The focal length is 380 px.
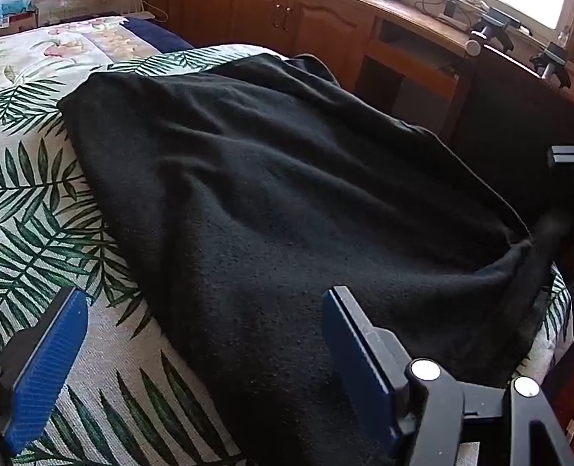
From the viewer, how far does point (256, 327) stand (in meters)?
0.155

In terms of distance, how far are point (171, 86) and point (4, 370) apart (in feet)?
0.756

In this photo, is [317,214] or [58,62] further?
[58,62]

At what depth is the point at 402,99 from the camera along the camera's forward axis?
1498mm

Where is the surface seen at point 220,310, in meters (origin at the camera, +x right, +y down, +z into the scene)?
(-0.027, 0.032, 0.156)

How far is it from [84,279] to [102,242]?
2.6 centimetres

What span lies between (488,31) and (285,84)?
1.107 m

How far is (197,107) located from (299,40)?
1.248 metres

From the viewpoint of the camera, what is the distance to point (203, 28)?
1591 mm

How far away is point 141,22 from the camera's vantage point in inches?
46.06

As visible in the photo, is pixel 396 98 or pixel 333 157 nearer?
pixel 333 157

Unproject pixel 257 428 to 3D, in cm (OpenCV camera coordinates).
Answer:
(-0.8, 7.6, 13.6)

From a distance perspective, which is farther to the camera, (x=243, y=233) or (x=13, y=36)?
(x=13, y=36)

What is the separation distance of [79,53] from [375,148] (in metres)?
1.001

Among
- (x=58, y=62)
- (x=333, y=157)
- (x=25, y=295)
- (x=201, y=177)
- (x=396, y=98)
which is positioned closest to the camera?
(x=25, y=295)

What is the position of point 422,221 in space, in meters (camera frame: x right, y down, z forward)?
(0.085, -0.006, 0.230)

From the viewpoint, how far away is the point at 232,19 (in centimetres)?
146.0

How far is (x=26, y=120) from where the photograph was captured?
242 millimetres

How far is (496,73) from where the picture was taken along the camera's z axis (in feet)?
1.898

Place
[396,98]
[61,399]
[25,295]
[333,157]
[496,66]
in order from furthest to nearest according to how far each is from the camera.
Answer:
[396,98] > [496,66] > [333,157] > [25,295] > [61,399]

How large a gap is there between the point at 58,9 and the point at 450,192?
2.013m

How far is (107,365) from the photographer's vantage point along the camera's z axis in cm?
14.7

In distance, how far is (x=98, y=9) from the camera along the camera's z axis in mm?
1594
